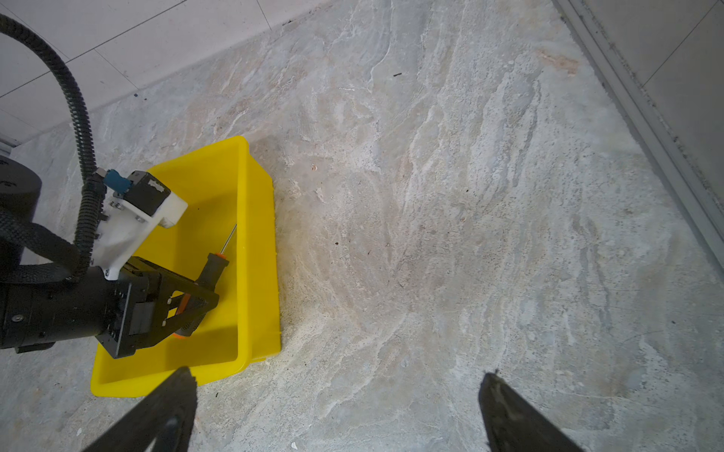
Can you estimate how far the spot at column 588, row 126 is from the spot at column 552, row 175 in cm?
Answer:
roughly 6 centimeters
From where this photo was taken, how far away is the spot at column 594, row 122 in cm?
Answer:
roughly 26 centimeters
dist the spot at column 594, row 122 to the spot at column 259, row 279 in cm?
Answer:
roughly 38 centimeters
Camera-to-spot at column 259, row 279 range in cm?
Answer:
roughly 27 centimeters
Find the depth of the spot at column 263, row 99. Report lengths in cm.
Answer:
roughly 41 centimeters
Estimate the true distance between the spot at column 50, row 128 and the spot at column 263, row 99. Report lengths in cm.
Answer:
roughly 52 centimeters
How far away from the viewer does the spot at column 552, row 175 sit in cm?
Answer:
roughly 26 centimeters
